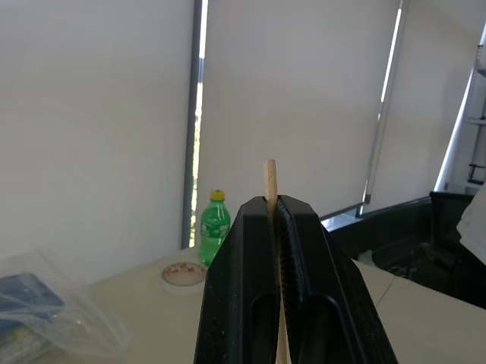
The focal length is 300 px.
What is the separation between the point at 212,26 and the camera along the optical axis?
2.498 feet

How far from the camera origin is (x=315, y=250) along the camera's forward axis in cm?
6.6

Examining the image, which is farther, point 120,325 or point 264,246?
point 120,325

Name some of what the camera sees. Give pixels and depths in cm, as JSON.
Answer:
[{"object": "wooden chopstick", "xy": [270, 183], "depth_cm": 9.8}]

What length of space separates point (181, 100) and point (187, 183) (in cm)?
21.8

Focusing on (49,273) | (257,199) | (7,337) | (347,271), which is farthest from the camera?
(49,273)

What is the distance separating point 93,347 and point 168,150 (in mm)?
482

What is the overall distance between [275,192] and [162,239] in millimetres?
744

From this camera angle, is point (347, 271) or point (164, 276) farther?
point (164, 276)

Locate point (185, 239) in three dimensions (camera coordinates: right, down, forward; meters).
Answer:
(-0.161, 0.159, 0.833)

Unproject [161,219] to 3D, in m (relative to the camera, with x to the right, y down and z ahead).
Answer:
(-0.213, 0.097, 0.775)

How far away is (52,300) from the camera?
41.4 cm

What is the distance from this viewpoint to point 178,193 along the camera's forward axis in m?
0.796

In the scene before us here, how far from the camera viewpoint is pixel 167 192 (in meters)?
0.774

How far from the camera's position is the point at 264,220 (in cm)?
7.5

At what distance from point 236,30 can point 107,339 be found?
29.83 inches

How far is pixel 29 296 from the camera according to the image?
0.409 m

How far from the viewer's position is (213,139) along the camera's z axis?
83.4cm
